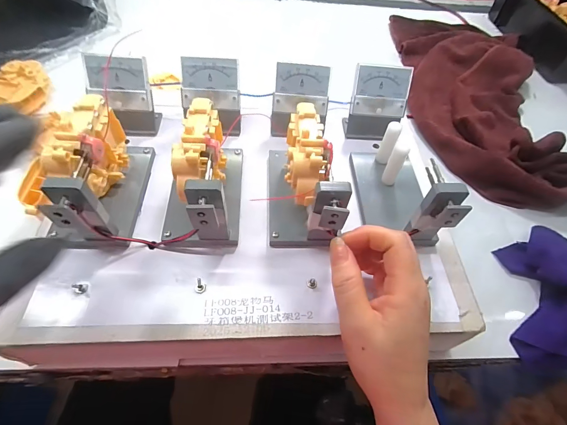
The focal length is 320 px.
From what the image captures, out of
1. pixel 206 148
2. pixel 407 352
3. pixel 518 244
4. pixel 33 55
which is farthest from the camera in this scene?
pixel 33 55

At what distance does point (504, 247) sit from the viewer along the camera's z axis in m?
0.407

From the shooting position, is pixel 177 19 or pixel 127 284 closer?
pixel 127 284

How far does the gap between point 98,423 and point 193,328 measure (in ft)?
1.075

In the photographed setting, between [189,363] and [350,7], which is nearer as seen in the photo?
[189,363]

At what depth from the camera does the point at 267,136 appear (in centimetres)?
40.0

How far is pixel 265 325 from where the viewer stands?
26.7cm

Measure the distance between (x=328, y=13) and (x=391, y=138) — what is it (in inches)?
21.72

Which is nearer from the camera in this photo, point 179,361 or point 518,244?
point 179,361

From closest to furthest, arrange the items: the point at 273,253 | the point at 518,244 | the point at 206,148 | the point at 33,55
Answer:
the point at 206,148, the point at 273,253, the point at 518,244, the point at 33,55

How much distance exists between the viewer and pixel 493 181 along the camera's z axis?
44.6 centimetres

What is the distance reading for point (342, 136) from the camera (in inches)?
16.08

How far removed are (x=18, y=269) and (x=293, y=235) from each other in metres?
0.201

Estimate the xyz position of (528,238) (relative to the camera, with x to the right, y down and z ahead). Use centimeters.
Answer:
(31.1, 3.4, 40.3)

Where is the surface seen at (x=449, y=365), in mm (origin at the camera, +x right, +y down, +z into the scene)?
(177, 163, 341)

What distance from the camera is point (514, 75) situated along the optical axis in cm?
57.9

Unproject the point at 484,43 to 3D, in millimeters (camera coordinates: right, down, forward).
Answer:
(392, -329, 623)

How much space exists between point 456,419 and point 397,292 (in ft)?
2.399

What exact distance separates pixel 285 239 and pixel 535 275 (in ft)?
1.004

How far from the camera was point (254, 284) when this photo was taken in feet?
0.942

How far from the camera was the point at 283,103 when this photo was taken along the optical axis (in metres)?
0.369

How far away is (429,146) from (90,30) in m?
0.623

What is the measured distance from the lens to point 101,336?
0.257 m
